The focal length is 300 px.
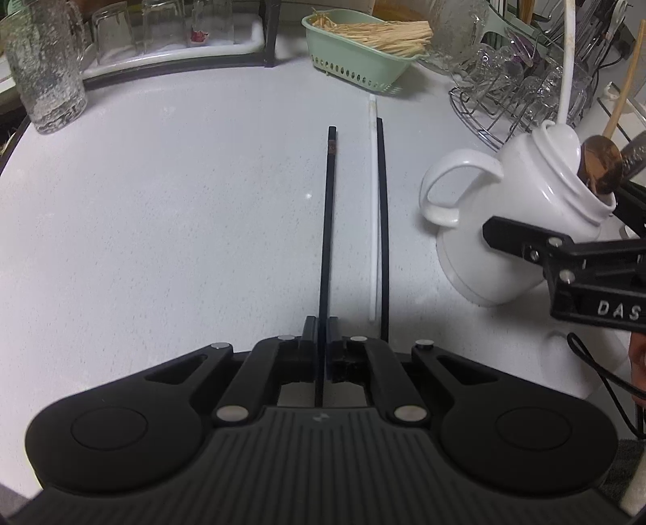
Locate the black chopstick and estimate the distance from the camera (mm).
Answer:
(328, 226), 216 mm

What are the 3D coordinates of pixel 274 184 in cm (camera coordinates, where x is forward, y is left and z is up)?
(22.5, 3.6, 5.4)

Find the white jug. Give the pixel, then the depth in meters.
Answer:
(482,268), 0.182 meters

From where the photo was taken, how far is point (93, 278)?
0.533ft

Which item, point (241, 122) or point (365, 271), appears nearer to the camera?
point (365, 271)

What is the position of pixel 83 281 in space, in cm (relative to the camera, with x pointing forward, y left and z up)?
(15.9, 16.3, -1.8)

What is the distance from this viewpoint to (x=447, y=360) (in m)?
0.086

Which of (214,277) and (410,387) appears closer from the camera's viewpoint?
(410,387)

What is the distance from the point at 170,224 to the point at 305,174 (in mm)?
110

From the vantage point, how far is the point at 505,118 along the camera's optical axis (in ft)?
1.242

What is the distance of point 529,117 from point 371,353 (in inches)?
18.37

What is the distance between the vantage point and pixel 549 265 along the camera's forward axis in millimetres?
109

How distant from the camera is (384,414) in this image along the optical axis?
61mm

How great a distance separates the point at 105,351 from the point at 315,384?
0.131 metres

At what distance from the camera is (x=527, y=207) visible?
0.136 meters

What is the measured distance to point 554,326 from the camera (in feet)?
0.714

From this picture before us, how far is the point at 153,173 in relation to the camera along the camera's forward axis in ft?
0.686

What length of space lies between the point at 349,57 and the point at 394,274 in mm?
235

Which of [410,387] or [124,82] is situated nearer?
[410,387]
